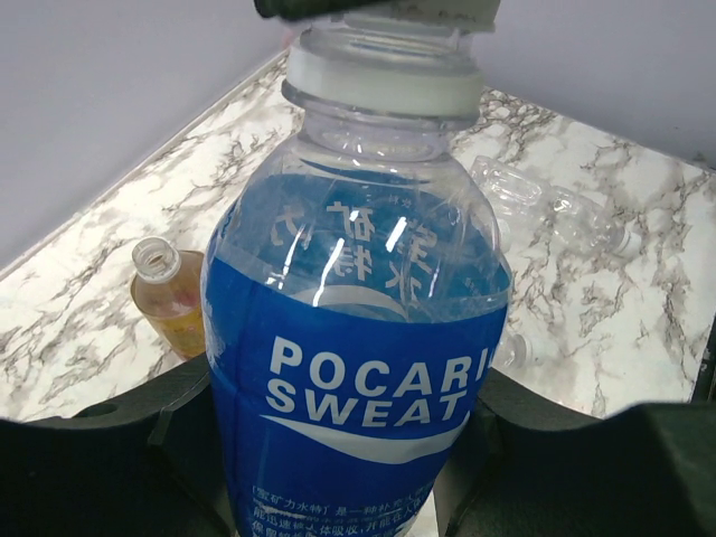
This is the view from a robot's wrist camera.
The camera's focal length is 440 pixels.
Q: How much more remote from the camera is the spot at column 67, row 50 than the spot at column 358, row 484, in inches? Tell me briefly.
A: 15.8 inches.
Q: How much more remote from the camera is the spot at column 619, row 161 than the spot at column 250, row 440, in inches? Tell me briefly.
A: 20.8 inches.
Q: How much more remote from the camera is the spot at column 172, row 194 than the spot at column 218, row 302, in inches? Tell me briefly.
A: 20.1 inches.
Q: distance camera the spot at column 553, row 215
(in inches) Tell me briefly.
A: Close to 21.7 inches.
